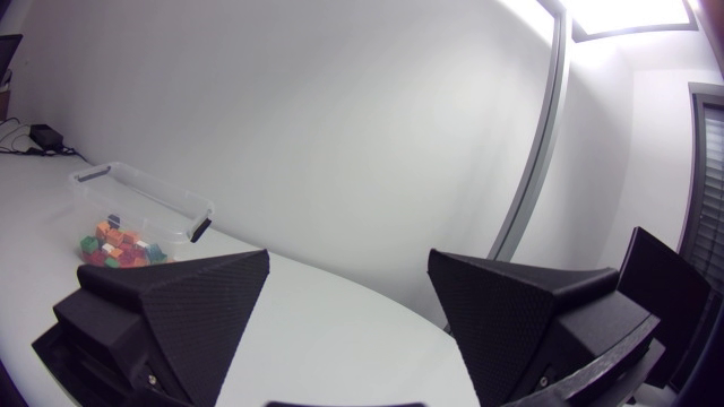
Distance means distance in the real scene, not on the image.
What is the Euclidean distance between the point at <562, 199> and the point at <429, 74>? Around 33.0 inches
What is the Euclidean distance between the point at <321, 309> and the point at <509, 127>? Around 34.1 inches
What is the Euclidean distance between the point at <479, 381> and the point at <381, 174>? Around 28.6 inches
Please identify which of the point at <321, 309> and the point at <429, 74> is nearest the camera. The point at <321, 309>
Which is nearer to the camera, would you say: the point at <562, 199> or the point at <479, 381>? The point at <479, 381>
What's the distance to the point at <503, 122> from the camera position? Around 31.2 inches
